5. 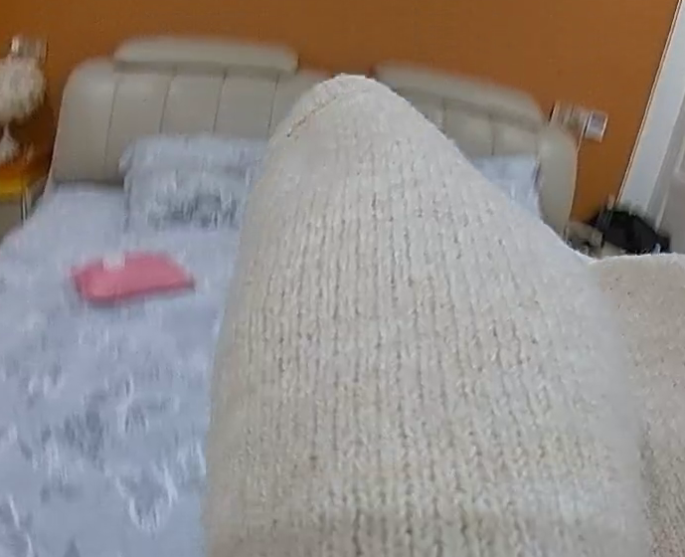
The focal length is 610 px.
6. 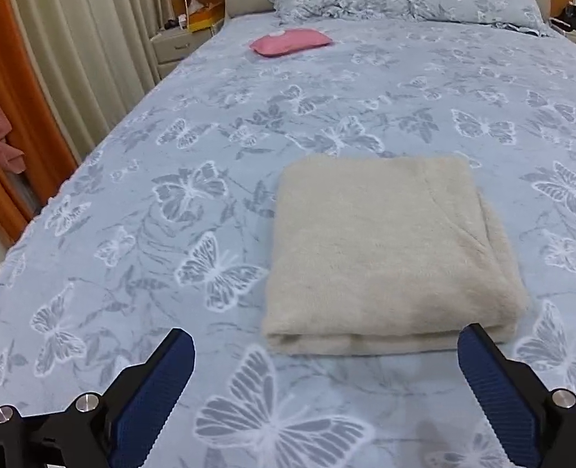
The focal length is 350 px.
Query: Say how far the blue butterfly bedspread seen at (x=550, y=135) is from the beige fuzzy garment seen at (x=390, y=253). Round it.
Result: 0.5 meters.
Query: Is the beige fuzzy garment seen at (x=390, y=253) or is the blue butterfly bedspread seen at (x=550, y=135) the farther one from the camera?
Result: The blue butterfly bedspread.
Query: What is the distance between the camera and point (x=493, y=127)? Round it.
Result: 0.5 meters.
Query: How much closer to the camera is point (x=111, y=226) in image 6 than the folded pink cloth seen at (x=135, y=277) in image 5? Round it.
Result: 0.7 meters.
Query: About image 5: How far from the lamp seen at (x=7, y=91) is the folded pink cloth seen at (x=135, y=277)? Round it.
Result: 1.3 meters.
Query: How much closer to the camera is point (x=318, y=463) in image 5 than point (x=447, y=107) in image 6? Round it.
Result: 0.5 meters.
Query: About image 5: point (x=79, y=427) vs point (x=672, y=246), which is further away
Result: Point (x=672, y=246).
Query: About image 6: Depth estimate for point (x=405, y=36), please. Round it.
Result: 1.0 meters.
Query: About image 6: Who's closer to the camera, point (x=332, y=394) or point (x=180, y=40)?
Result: Point (x=332, y=394).
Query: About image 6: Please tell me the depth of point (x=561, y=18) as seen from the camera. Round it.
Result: 1.4 meters.
